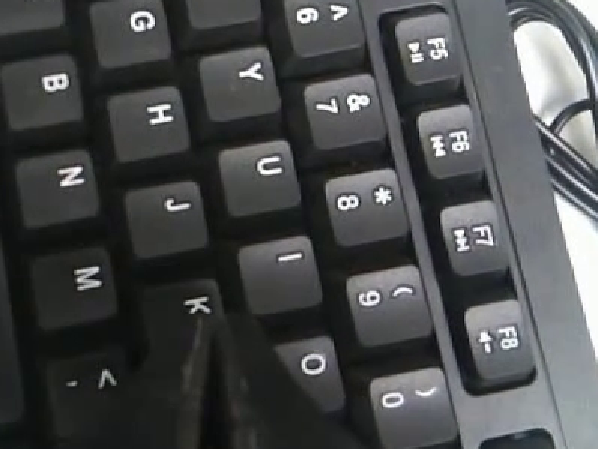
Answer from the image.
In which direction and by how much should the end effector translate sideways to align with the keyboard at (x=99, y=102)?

Left: 2.1 centimeters.

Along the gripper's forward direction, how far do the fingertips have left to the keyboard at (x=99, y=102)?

4.1 centimeters.

